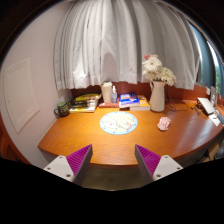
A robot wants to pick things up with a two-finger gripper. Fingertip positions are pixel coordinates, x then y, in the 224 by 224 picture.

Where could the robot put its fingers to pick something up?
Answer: [[157, 122], [169, 128]]

